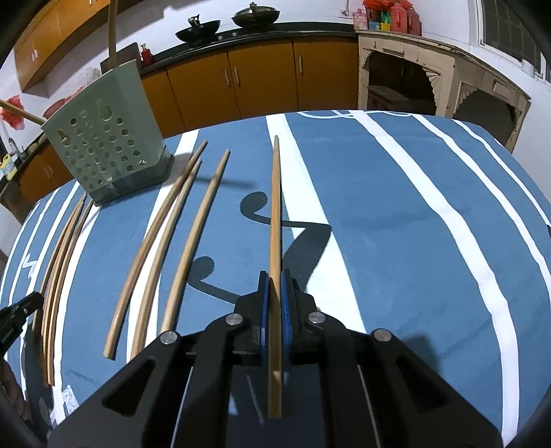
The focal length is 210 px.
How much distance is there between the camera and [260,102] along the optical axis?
3.857 ft

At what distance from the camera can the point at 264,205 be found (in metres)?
0.175

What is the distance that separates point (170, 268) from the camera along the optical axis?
14.5 cm

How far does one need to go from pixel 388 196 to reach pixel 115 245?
0.262 meters

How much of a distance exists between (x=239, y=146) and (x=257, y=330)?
218 mm

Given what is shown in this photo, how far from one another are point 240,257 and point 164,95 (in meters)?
1.362

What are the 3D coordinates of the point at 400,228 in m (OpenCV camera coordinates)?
(0.097, 0.004, 0.145)

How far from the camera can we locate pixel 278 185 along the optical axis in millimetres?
183

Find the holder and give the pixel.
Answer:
[103, 148]

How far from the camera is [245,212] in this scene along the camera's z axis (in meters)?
0.173

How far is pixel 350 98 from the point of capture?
46.56 inches

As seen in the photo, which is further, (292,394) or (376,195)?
(376,195)

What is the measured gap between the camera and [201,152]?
0.810ft

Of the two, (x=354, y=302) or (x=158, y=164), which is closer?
(x=354, y=302)

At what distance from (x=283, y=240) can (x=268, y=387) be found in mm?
98

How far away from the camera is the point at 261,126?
27.3 centimetres

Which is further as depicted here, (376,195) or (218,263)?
(376,195)

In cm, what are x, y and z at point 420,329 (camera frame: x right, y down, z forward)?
(9.0, 6.5, 9.6)

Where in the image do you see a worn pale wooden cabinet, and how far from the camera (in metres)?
(406, 69), 0.935 metres
